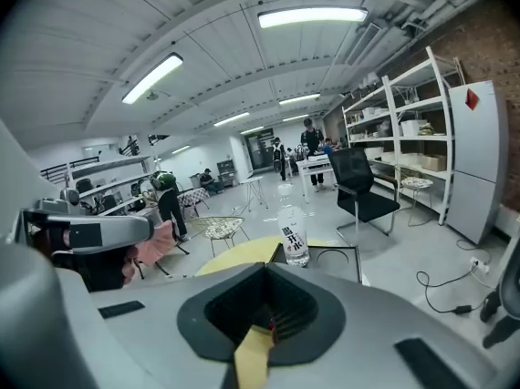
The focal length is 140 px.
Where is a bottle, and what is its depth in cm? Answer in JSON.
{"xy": [290, 217], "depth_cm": 29.5}
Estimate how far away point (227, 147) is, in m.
4.743
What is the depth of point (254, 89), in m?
3.222
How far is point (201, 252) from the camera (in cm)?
185.3
